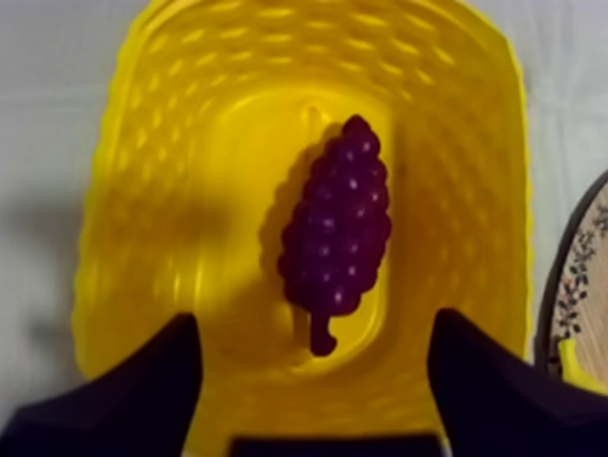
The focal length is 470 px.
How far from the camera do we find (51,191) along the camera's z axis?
0.30 m

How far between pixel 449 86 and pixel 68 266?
0.27 m

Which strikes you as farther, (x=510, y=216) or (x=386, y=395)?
(x=386, y=395)

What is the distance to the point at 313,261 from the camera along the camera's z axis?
241 mm

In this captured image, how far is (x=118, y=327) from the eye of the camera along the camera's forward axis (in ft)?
0.66

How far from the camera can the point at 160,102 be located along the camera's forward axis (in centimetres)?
24.5

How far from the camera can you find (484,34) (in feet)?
0.69

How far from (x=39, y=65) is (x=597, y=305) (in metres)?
0.47

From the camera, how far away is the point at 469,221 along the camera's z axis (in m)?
0.24

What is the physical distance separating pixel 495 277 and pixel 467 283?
25 millimetres

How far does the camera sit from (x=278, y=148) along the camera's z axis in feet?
1.01

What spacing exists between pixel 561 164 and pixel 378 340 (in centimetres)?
19.1

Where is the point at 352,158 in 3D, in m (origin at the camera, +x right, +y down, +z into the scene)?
(0.026, -0.038, 0.253)

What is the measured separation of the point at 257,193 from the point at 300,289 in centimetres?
8.4

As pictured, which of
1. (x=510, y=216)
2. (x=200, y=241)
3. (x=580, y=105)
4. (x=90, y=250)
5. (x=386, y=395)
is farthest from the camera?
(x=580, y=105)

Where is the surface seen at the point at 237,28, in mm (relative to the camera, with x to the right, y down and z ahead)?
(-38, -114, 250)

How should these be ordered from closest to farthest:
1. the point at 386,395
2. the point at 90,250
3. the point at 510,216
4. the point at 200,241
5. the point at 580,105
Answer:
the point at 90,250 → the point at 510,216 → the point at 386,395 → the point at 200,241 → the point at 580,105

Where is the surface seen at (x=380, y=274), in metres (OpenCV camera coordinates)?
(0.048, 0.029, 0.295)

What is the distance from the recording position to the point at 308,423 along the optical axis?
234 millimetres

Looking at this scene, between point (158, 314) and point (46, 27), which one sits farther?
point (46, 27)

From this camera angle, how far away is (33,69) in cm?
31.9

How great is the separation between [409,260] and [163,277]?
0.491ft

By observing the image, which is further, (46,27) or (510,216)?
(46,27)
